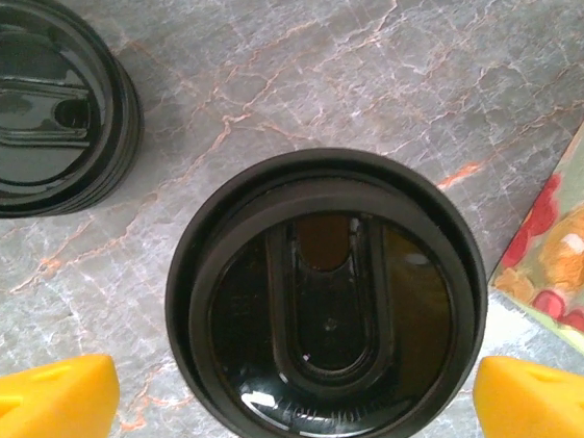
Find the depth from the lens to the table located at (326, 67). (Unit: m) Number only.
0.213
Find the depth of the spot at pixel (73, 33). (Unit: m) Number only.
0.161
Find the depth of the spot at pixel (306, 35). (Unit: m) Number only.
0.211
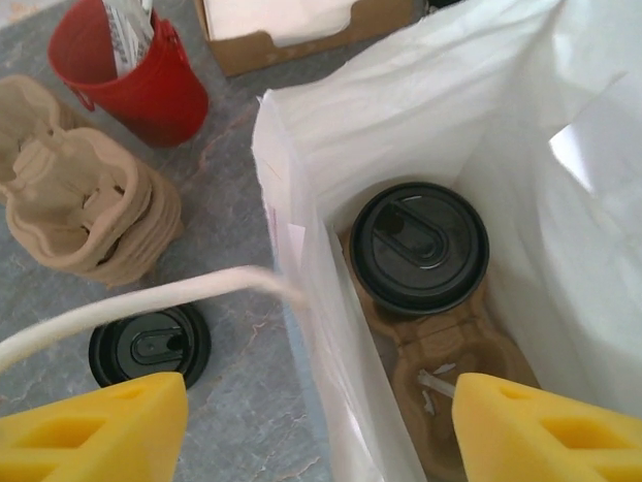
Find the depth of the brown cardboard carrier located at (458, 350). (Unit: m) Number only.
0.325
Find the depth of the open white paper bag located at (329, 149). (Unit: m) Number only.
0.188
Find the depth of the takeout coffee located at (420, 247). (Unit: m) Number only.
0.258
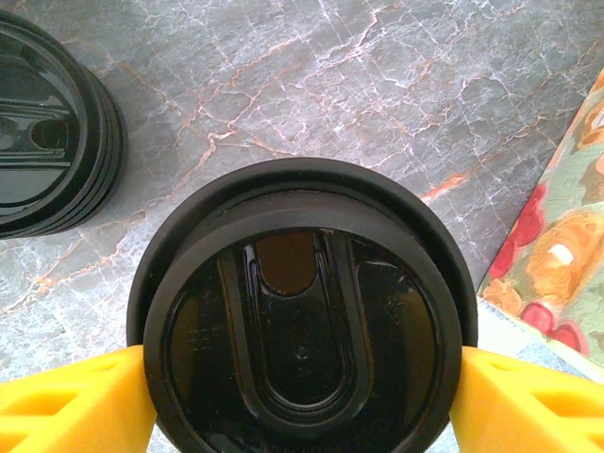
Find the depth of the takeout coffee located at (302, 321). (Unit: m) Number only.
0.085
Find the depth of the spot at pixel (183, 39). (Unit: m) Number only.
0.192
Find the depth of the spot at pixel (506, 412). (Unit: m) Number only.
0.067
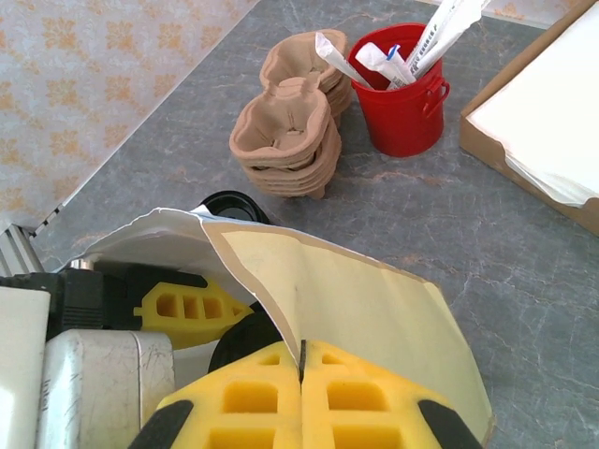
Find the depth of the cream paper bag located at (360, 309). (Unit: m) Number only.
0.136
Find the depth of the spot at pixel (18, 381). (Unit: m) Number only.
0.067
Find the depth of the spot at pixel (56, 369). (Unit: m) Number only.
0.069
